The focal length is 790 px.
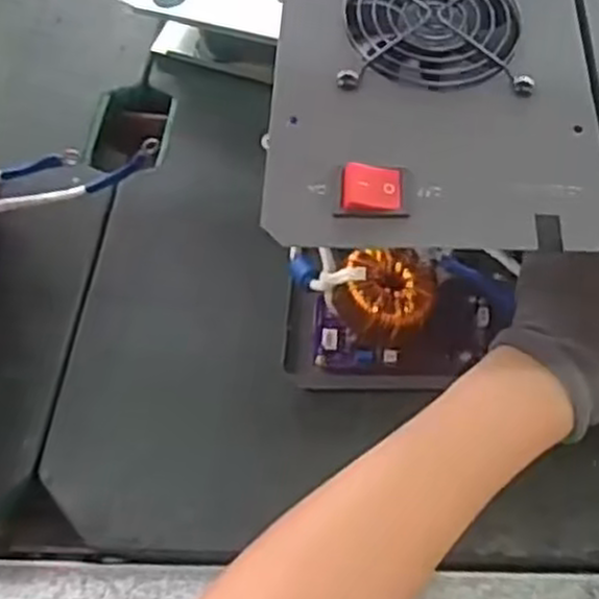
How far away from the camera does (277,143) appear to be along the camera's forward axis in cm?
34.1

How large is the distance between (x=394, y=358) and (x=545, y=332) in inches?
4.57

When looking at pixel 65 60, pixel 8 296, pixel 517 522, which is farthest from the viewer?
pixel 65 60

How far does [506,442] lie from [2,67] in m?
0.494

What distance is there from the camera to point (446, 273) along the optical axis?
507 mm

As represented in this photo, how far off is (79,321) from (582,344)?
1.075 feet

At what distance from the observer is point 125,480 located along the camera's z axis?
51.2cm

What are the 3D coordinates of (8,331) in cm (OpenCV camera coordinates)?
(-18.1, 1.5, 55.1)

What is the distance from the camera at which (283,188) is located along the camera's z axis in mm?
331

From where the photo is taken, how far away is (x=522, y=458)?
403 millimetres

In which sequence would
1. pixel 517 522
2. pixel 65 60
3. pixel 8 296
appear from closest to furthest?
pixel 517 522 < pixel 8 296 < pixel 65 60

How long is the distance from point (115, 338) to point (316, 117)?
0.866ft

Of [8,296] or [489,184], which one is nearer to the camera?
[489,184]

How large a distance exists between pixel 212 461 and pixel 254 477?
27 millimetres

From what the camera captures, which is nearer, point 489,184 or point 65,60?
point 489,184

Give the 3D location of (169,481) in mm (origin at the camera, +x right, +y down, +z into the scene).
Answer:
(-73, 103, 510)

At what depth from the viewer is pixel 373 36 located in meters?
0.363

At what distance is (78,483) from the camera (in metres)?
0.512

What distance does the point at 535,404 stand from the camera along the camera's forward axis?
1.316 ft

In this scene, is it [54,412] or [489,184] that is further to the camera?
[54,412]

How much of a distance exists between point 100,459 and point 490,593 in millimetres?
243

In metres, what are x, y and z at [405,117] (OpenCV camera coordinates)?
(0.048, -0.083, 0.348)

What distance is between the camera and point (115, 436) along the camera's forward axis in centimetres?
52.5
